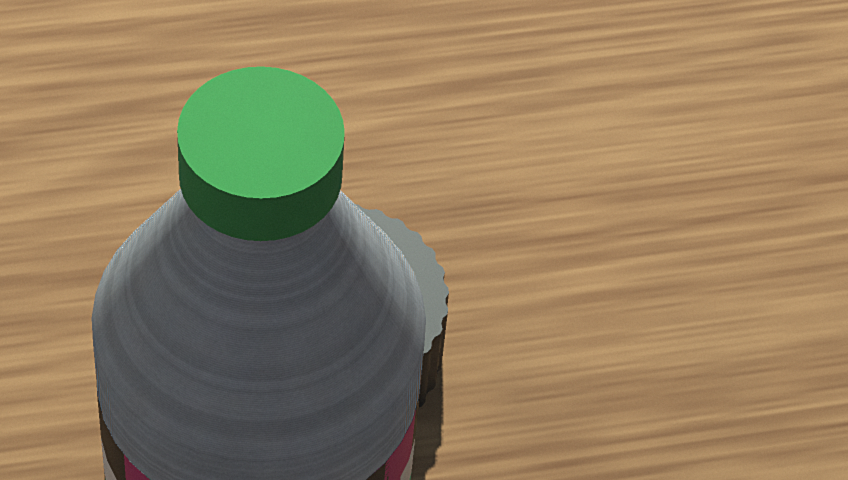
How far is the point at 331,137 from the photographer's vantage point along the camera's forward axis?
45.1 centimetres

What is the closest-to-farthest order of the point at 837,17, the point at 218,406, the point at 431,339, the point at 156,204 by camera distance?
the point at 218,406
the point at 431,339
the point at 156,204
the point at 837,17

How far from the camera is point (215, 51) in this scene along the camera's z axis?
719 mm

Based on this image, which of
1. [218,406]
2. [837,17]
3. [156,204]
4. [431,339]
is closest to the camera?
[218,406]

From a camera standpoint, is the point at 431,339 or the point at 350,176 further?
the point at 350,176

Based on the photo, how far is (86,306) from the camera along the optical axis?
0.666 meters

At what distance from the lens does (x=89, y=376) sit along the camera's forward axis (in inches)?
25.71

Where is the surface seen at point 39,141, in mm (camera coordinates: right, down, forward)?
(-107, -27, 697)

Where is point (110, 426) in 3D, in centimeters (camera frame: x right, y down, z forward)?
(-6.3, 3.7, 50.3)

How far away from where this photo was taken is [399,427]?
0.502 metres

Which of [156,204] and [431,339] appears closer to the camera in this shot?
[431,339]

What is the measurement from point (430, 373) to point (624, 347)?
0.182 feet

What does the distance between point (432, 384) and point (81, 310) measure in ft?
0.313

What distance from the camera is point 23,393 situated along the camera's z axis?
649 millimetres

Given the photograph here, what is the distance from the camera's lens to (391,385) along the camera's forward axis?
0.488m

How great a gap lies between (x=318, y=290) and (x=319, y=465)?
0.128 ft

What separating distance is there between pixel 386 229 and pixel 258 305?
0.625 ft

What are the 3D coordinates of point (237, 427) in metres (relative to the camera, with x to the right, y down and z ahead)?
(-0.035, 0.036, 0.477)

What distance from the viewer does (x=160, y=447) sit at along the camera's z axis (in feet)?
1.597

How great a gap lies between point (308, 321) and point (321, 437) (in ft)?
0.084

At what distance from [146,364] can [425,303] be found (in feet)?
0.557

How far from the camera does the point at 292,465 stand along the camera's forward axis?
1.586ft
